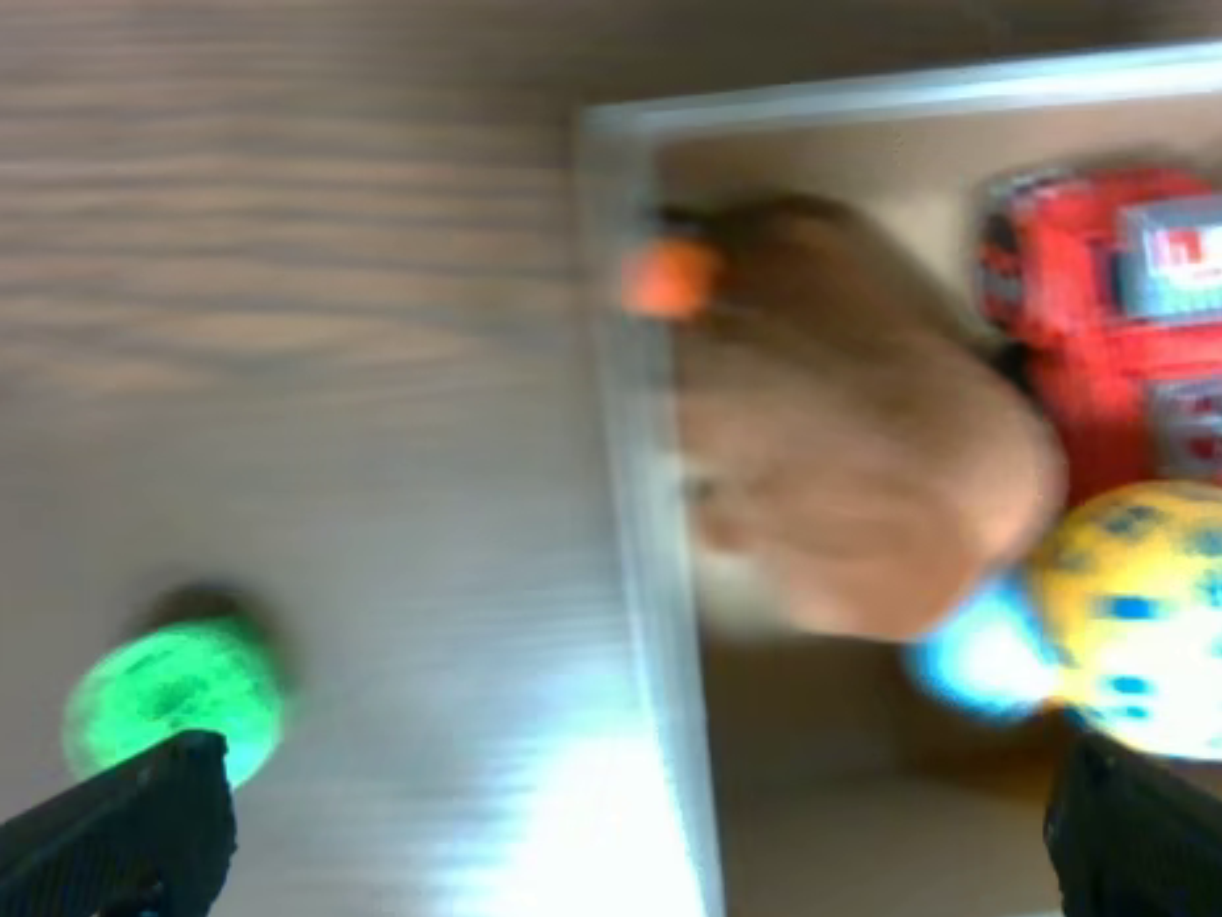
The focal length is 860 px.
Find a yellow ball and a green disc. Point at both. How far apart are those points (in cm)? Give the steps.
Yellow ball: pixel (1191, 588), depth ~ 18.6 cm
Green disc: pixel (185, 681), depth ~ 24.5 cm
Gap across the image ~ 25.3 cm
Depth gap = 24.5 - 18.6 = 5.9 cm
Straight-line distance = sqrt(gap across the image**2 + depth gap**2) = sqrt(25.3**2 + 5.9**2) = 26.0 cm
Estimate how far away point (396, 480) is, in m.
0.271
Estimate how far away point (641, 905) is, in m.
0.285
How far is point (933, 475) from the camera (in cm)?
18.9
